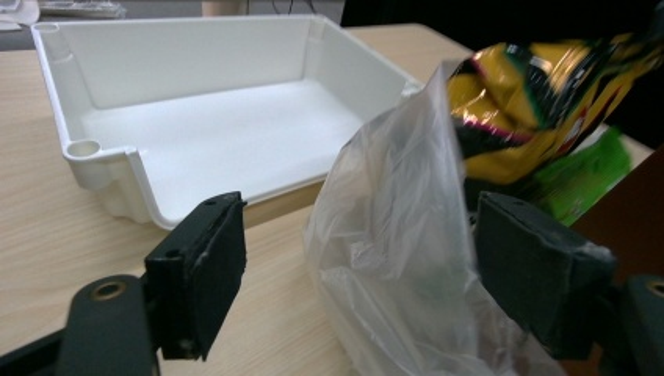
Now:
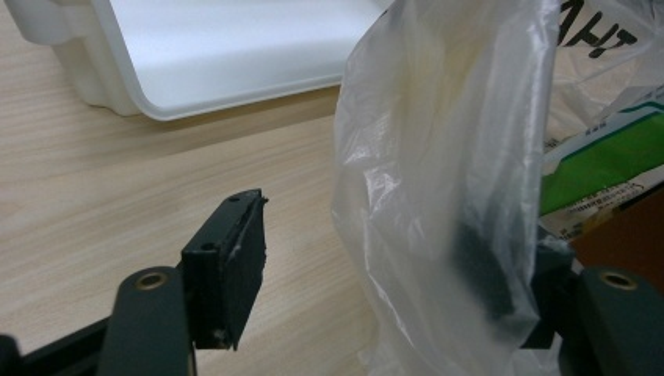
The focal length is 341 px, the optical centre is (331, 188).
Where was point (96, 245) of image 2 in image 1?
hidden
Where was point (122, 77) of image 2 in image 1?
[145, 203]
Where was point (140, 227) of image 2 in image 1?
hidden
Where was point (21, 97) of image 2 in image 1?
[62, 215]
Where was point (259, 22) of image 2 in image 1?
[246, 129]
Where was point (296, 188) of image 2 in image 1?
[279, 274]
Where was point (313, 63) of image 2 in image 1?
[291, 161]
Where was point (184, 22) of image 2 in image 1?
[186, 136]
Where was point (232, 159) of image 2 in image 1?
hidden
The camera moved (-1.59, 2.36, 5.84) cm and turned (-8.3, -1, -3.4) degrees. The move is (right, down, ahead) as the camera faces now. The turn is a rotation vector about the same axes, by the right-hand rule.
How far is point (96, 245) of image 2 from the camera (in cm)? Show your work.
Same point in image 1: hidden, so can't triangulate
Depth by eye ≈ 15.2 cm
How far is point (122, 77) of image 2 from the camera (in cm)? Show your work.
Same point in image 1: (145, 203)
Lens distortion: small
With the camera's turn undone = (145, 203) rotated by (8.3, 1, 3.4) degrees = (152, 143)
Shift in y = 143 − 77 = 66 px
Pixels from centre = 143 − 188 = -45 px
Depth = (focal length × move down − pixels from centre × move ahead) / shift = (341 × 2.36 − (-45) × 5.84) / 66 = (804.76 − (-262.8)) / 66 = 1067.56 / 66 = 16.2 cm
